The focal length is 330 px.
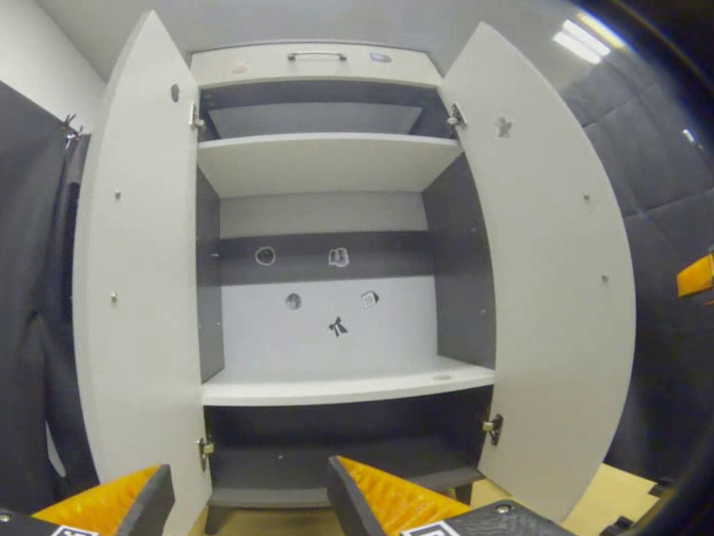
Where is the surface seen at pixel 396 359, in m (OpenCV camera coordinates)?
(0.104, 0.240, 0.756)

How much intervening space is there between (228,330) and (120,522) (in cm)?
65.7

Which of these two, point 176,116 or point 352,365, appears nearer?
point 176,116

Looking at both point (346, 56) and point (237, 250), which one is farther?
point (237, 250)

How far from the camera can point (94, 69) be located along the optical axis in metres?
1.71

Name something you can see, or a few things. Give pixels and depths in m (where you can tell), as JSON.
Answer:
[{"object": "cabinet shelves", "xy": [345, 382]}, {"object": "open cabinet", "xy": [330, 336], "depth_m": 0.727}]

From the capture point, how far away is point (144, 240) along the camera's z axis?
0.28 metres

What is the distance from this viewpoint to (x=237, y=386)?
487 mm

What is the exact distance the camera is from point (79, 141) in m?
0.86

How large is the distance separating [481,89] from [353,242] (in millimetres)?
488

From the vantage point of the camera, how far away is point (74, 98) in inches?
58.91

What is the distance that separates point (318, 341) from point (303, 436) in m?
0.25

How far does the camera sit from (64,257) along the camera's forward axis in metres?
0.71

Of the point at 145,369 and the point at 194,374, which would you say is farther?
the point at 194,374

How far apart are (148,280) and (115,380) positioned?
0.13 m

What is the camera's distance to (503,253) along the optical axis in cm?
51.1

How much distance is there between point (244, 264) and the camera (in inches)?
27.92

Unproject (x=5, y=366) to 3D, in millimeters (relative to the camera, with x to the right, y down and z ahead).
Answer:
(-920, 291, 453)
